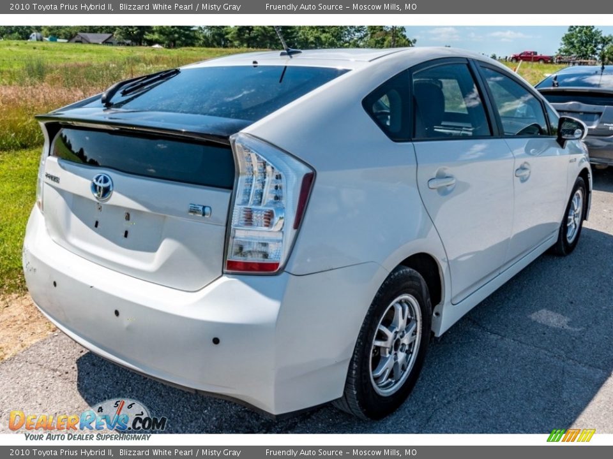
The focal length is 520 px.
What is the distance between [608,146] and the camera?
723 centimetres

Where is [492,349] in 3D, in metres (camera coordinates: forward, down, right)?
(3.22, 0.74, 1.15)

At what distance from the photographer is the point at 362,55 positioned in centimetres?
276

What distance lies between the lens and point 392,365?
255 cm

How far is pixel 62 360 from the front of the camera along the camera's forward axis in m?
3.03

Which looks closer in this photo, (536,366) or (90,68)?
(536,366)

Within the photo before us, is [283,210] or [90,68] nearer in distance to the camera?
[283,210]

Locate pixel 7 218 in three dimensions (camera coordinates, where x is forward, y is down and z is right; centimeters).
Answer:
(500, -10, -286)

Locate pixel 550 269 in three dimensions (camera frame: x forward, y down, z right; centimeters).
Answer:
(455, 35, 213)

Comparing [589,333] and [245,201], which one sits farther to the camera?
[589,333]

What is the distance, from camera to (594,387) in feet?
9.42

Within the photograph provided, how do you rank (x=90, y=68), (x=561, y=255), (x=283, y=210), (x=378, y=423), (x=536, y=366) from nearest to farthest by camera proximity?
(x=283, y=210) → (x=378, y=423) → (x=536, y=366) → (x=561, y=255) → (x=90, y=68)

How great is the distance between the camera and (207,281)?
1.97 meters

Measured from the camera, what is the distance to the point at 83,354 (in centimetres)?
308

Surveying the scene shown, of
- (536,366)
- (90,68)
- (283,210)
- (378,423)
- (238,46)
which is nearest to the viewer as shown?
(283,210)

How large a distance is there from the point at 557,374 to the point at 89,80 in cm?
1246

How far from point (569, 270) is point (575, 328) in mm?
1168

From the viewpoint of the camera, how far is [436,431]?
8.18ft

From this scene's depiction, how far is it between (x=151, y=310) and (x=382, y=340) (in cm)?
107

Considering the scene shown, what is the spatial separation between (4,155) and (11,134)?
2.33 ft

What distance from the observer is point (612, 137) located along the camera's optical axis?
720 cm

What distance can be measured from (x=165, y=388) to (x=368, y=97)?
1.82 m

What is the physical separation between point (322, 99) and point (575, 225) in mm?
3719
